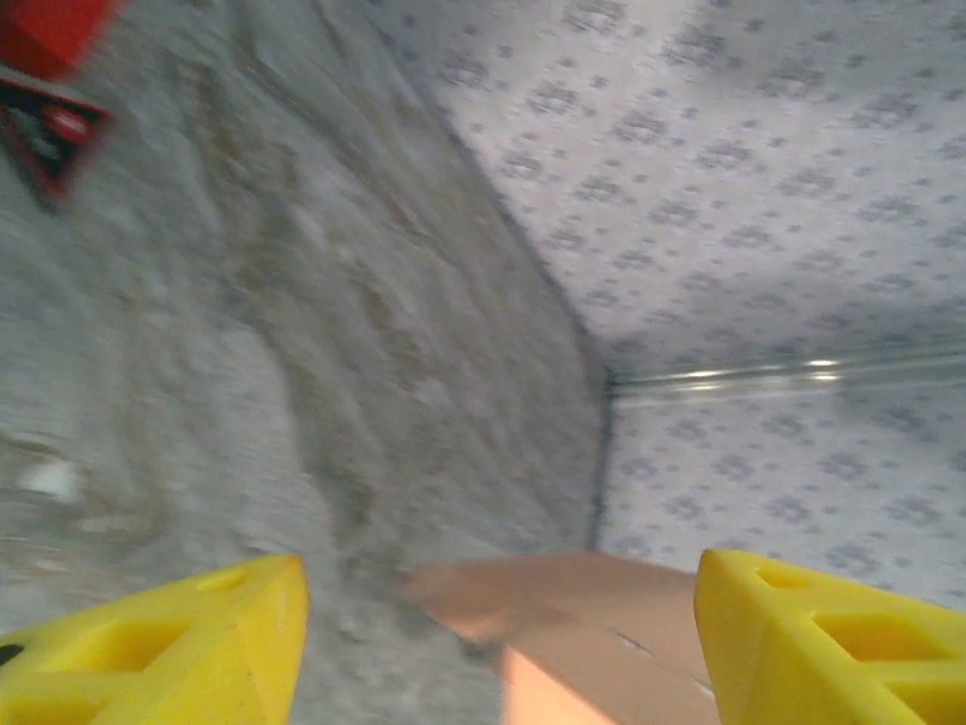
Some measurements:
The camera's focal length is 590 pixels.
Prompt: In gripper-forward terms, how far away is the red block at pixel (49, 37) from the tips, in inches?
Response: 8.7

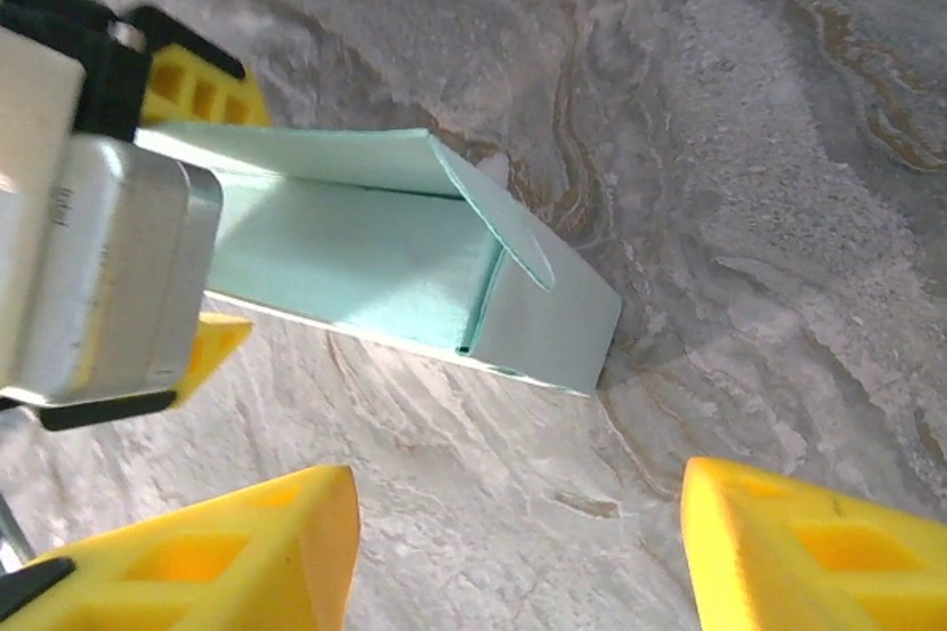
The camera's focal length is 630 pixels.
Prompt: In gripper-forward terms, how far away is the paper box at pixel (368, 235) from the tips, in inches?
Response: 3.4

